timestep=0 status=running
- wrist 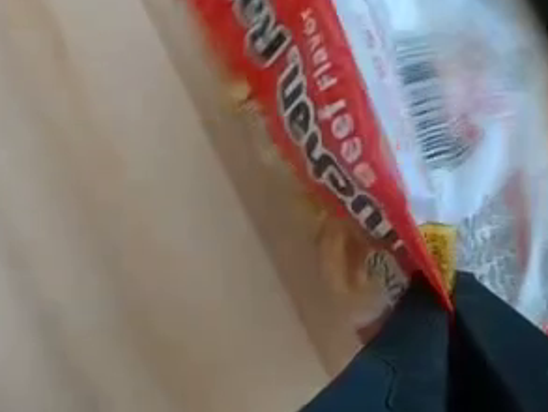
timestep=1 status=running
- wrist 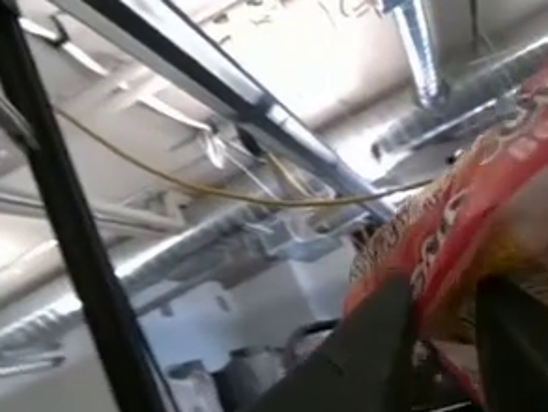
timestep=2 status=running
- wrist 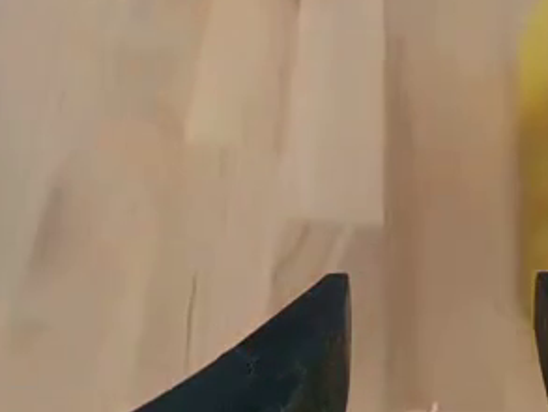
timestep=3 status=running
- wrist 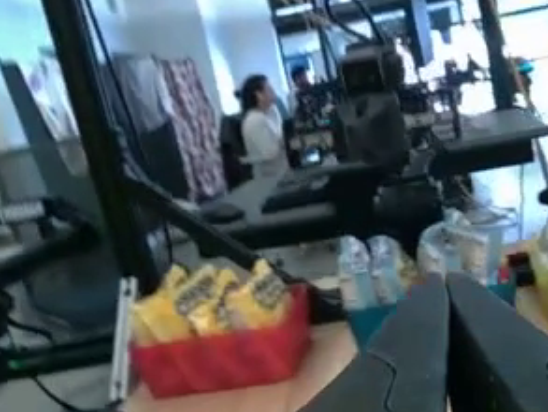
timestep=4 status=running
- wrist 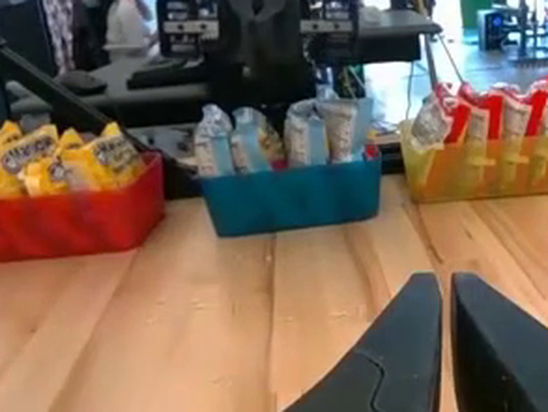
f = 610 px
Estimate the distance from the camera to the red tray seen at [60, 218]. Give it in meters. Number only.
0.631

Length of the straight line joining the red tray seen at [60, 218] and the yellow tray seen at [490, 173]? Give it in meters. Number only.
0.432

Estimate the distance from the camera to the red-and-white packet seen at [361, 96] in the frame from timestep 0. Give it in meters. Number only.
0.094

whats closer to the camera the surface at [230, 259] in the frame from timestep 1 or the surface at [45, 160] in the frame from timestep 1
surface at [45, 160] in the frame from timestep 1

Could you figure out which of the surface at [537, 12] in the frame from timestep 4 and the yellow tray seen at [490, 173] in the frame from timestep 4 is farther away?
surface at [537, 12] in the frame from timestep 4

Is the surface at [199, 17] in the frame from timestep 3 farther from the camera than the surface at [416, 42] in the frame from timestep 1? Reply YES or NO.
YES

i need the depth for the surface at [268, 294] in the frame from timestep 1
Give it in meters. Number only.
5.618

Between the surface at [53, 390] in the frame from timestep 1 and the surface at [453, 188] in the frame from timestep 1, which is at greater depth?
surface at [53, 390] in the frame from timestep 1

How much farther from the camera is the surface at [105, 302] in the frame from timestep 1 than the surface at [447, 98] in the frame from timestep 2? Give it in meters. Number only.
0.382

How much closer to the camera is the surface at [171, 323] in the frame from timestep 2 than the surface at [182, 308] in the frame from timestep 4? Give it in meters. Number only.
0.272

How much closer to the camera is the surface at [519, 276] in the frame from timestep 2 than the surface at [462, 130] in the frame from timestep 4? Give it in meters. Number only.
0.357

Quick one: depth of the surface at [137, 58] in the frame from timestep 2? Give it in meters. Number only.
0.306

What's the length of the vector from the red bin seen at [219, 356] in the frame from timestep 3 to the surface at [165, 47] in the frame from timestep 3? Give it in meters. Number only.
5.310

